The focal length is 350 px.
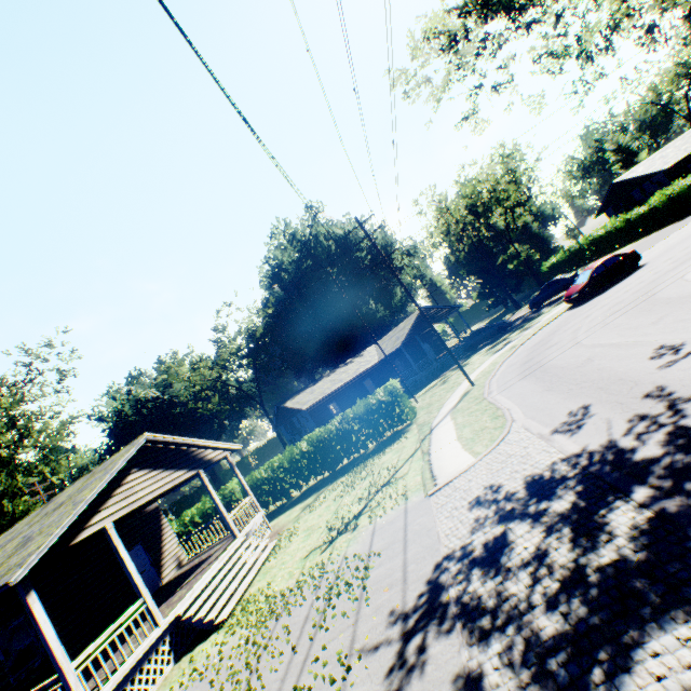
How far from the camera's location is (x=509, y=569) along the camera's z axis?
5520 mm

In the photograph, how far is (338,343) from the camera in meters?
49.9

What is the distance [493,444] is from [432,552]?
13.6ft

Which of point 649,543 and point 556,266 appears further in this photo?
point 556,266

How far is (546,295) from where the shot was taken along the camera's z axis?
32281 mm

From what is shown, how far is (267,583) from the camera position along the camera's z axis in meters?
11.2

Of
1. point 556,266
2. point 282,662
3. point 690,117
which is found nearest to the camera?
point 282,662

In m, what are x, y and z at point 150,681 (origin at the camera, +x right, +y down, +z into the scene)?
(-5.25, 9.06, 9.30)

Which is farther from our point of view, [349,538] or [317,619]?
[349,538]

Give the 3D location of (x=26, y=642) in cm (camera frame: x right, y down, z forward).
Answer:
(-1050, 979, 1138)

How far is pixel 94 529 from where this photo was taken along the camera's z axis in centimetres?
1027

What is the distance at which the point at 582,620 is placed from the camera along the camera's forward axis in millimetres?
4082

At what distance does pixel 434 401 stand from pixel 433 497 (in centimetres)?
1292

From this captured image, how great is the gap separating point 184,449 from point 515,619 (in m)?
14.5

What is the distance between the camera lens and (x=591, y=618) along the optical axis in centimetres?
404

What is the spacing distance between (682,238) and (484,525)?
26.0m

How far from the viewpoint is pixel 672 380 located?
7.70 meters

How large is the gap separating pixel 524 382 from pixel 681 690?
486 inches

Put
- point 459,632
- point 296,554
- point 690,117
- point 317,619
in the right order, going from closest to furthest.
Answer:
point 459,632, point 317,619, point 296,554, point 690,117

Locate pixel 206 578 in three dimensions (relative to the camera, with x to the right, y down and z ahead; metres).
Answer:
(-5.01, 8.40, 12.48)

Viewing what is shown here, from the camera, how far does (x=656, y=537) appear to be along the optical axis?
14.7 ft

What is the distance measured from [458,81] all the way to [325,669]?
21287 mm

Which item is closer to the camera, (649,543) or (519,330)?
(649,543)
